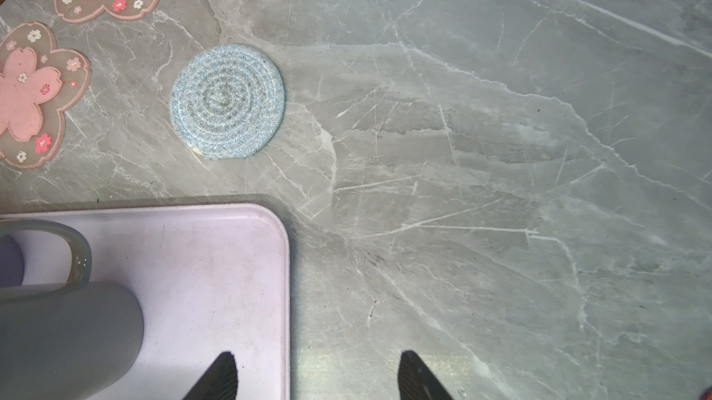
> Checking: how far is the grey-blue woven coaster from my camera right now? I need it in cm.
25.6cm
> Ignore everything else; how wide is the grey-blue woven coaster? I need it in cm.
10.7cm
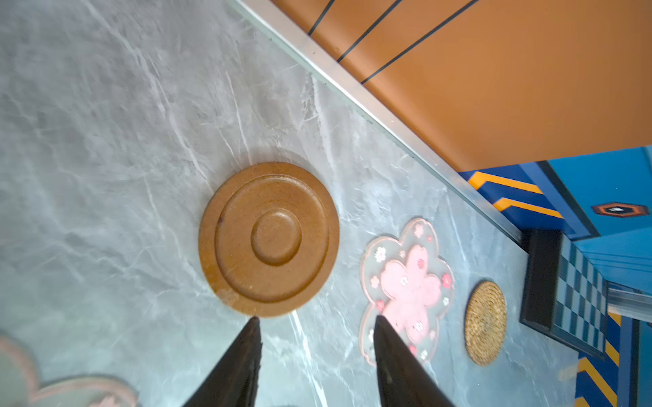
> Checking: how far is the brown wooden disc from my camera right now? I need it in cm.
17.5cm
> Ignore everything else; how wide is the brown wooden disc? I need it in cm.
10.8cm
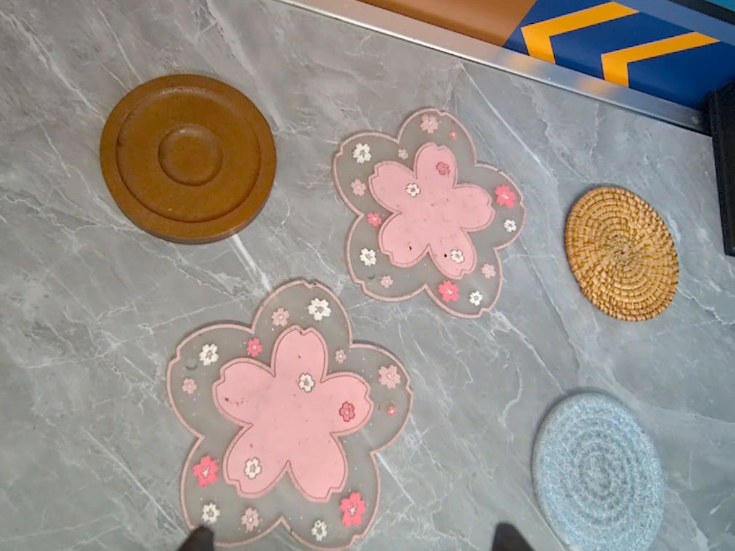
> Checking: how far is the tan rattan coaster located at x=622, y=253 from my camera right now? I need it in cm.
39.5cm
